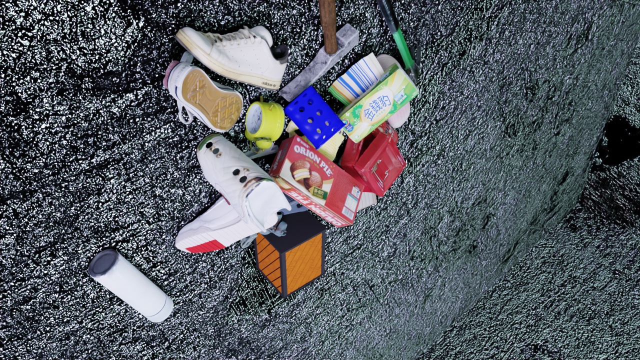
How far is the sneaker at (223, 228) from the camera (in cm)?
104.0
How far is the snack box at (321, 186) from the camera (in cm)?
108.3
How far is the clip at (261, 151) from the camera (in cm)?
105.1
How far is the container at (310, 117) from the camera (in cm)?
101.9
